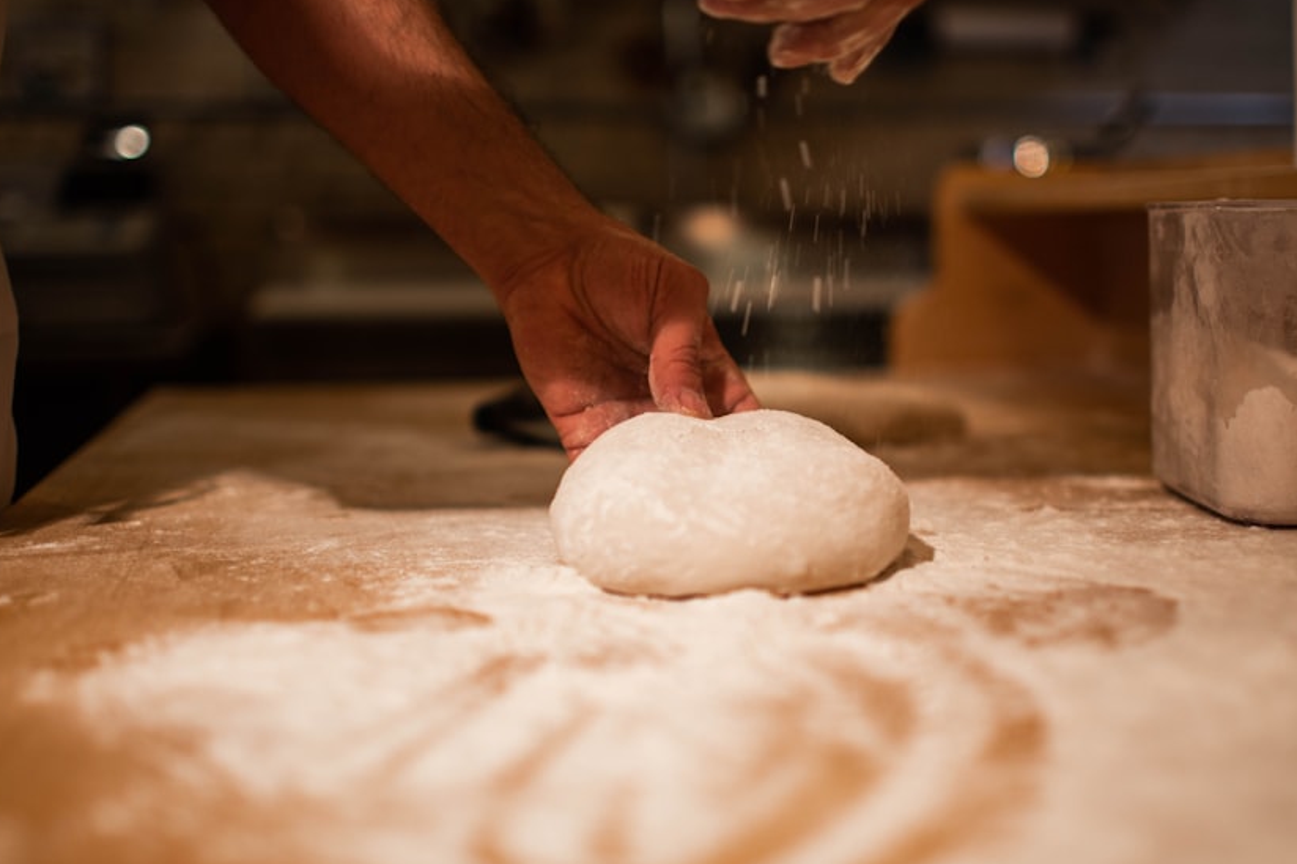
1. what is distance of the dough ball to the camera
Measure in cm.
85.0 centimetres
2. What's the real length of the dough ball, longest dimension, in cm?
17.0 centimetres
